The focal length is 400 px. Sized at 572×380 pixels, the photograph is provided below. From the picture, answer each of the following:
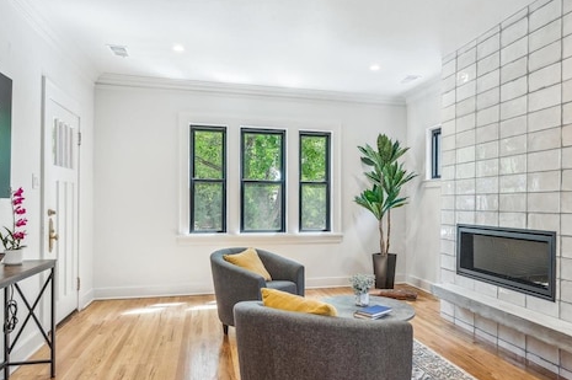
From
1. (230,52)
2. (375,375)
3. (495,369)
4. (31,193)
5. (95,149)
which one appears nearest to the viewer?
(375,375)

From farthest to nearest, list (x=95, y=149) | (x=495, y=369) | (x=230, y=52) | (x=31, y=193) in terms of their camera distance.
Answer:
(x=95, y=149) > (x=230, y=52) > (x=31, y=193) > (x=495, y=369)

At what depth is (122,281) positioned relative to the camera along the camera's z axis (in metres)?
4.89

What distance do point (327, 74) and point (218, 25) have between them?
1600 millimetres

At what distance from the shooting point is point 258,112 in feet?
17.6

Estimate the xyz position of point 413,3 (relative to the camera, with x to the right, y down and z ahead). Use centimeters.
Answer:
(97, -141, 308)

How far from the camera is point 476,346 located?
10.3 feet

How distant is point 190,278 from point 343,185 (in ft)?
7.76

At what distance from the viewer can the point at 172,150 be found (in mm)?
5083

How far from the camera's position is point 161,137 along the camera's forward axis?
506cm

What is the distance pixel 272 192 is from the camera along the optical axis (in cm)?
538

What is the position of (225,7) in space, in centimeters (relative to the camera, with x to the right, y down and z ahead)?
(-45, -139, 320)

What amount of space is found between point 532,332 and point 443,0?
247cm

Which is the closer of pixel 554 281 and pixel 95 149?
pixel 554 281

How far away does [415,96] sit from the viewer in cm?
544

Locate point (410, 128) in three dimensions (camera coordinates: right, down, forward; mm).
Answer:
(1754, -858, 5627)

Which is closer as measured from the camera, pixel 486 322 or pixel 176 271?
pixel 486 322

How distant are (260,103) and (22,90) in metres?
2.79

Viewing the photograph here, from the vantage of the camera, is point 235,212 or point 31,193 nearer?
point 31,193

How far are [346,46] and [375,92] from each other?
5.56ft

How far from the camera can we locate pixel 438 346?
3152mm

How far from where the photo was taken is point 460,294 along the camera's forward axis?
11.1 feet

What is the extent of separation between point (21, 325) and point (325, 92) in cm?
415
